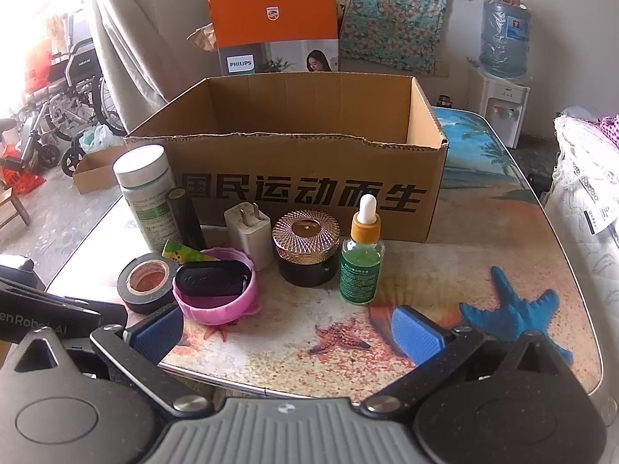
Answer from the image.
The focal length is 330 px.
Prompt: When pixel columns are numbered from the right, which object has the smaller column index, the green dropper bottle at (363, 249) or the white charger at (249, 227)?
Response: The green dropper bottle.

Prompt: If you number the objects in this photo along a horizontal line so that the black key fob at (210, 278) gets a smaller number than the green dropper bottle at (363, 249), do you start counting from the left or right?
Response: Left.

